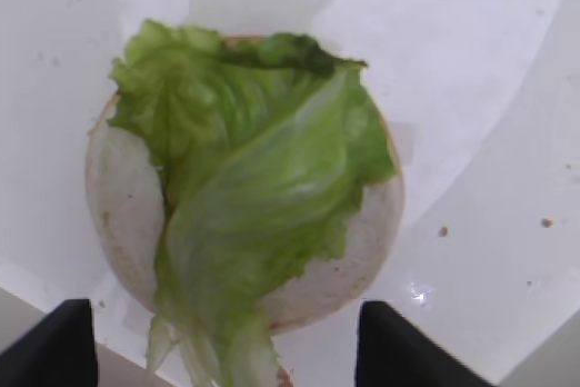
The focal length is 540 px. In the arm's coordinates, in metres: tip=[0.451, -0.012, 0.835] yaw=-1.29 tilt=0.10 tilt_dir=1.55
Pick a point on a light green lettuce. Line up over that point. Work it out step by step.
Light green lettuce: pixel (247, 200)
Spot straight below the gripper: (235, 288)
Offset right in the picture ≈ 0.002 m
Offset up in the picture ≈ 0.025 m
Picture right, in the arm's axes = (cos(yaw), sin(yaw)) = (cos(-1.29), sin(-1.29)) = (0.277, -0.961)
Picture up, in the arm's axes = (-sin(yaw), cos(yaw)) = (0.961, 0.277)
Move = offset right × picture right + offset up × picture up = 0.002 × (0.277, -0.961) + 0.025 × (0.961, 0.277) = (0.025, 0.005) m
Goal = tip + move = (0.451, -0.012) + (0.025, 0.005) = (0.476, -0.007) m
Length of the move = √(0.025² + 0.005²) = 0.025 m
Lined up before moving (within 0.02 m)? 0.025 ≥ 0.02, so no
